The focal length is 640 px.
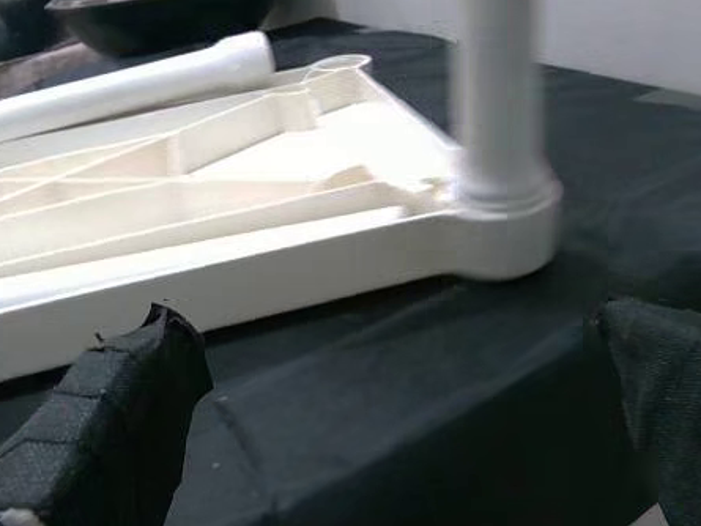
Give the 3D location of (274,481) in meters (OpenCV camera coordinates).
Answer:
(-0.026, 0.075, 0.217)

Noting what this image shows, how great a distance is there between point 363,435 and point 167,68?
14.99 inches

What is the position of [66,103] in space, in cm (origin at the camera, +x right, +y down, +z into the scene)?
(-21.1, -11.9, 47.8)

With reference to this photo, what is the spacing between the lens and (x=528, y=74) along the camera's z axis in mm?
259

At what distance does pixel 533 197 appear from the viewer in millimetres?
284

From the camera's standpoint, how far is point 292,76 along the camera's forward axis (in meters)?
0.543

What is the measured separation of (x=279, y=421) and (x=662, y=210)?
231 mm

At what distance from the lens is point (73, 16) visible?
0.860m

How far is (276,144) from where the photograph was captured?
49.1cm

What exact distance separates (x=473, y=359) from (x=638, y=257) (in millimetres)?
106

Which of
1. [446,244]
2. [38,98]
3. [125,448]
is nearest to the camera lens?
[125,448]

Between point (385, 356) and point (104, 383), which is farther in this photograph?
point (385, 356)

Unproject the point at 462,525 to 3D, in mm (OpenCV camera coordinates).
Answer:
(41, 96, 231)

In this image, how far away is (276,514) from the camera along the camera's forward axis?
207 mm

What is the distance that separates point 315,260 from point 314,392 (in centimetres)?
6.2

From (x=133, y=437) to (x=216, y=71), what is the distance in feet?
1.576

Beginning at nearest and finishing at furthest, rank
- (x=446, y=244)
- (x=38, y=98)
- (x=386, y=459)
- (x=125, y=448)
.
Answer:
(x=125, y=448) < (x=386, y=459) < (x=446, y=244) < (x=38, y=98)

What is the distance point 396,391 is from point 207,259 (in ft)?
0.323

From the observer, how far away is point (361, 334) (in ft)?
0.920

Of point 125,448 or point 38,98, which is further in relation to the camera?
point 38,98

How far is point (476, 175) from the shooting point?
0.282m

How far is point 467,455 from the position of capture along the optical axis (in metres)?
0.226

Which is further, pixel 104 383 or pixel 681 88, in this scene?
pixel 681 88
